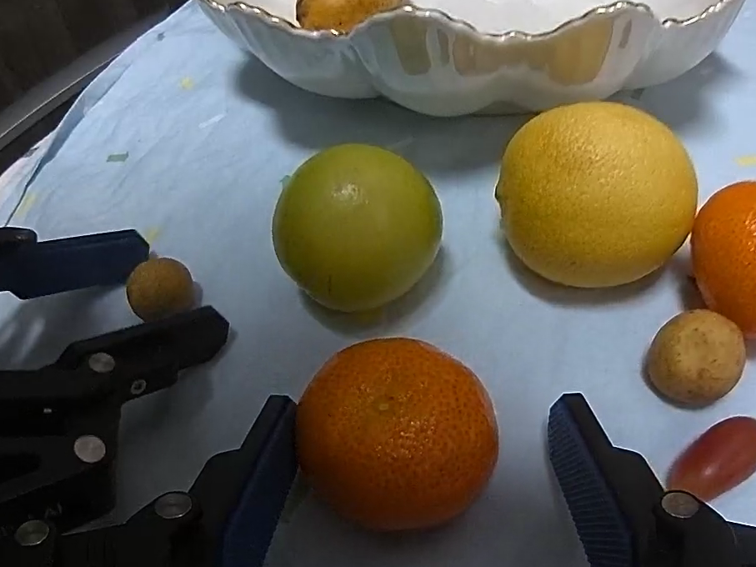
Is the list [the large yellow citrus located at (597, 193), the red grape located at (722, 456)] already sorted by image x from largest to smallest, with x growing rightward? no
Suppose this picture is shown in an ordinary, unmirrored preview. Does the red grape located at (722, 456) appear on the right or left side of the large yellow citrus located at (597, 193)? right
